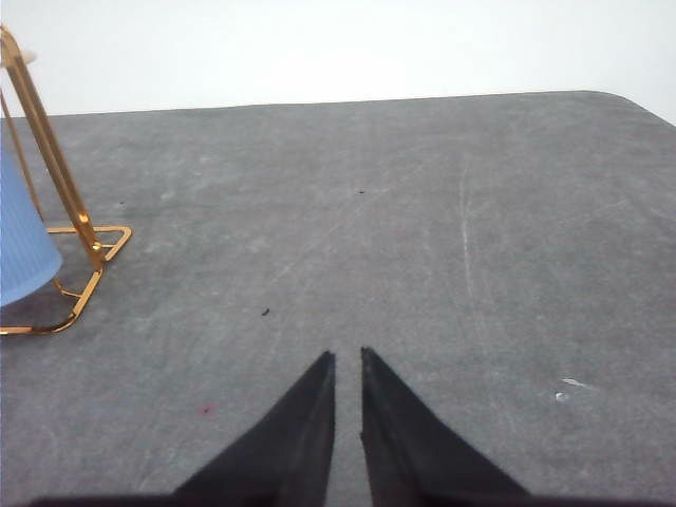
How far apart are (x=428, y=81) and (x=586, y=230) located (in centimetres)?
36.1

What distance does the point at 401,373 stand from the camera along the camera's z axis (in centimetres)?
26.1

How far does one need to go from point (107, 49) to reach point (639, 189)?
2.107ft

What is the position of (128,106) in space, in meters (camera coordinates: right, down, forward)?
(-0.305, -0.204, 0.670)

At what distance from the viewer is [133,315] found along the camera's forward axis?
1.017 feet

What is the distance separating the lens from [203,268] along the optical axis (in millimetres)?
349

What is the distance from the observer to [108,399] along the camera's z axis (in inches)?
10.01

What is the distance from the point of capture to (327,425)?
0.10 m

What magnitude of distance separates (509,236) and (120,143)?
1.497 ft

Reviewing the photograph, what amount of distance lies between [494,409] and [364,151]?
13.47 inches

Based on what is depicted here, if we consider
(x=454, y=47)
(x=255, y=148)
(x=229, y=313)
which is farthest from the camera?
(x=454, y=47)

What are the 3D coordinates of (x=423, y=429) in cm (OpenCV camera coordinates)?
(1.3, 3.1, 8.4)

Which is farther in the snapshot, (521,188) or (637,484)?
(521,188)

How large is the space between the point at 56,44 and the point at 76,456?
0.60m

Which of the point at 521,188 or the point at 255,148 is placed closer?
the point at 521,188

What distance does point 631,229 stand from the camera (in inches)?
14.65

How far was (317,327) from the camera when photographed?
0.963 ft

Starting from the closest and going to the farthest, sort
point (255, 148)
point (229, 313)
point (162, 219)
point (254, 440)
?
point (254, 440) → point (229, 313) → point (162, 219) → point (255, 148)

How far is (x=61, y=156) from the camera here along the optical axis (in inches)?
12.02

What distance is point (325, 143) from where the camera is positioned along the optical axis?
0.55 m

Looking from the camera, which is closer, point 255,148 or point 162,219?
point 162,219

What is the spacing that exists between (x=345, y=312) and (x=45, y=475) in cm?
17.4

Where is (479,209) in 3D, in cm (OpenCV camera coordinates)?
(11.2, -3.6, 40.6)
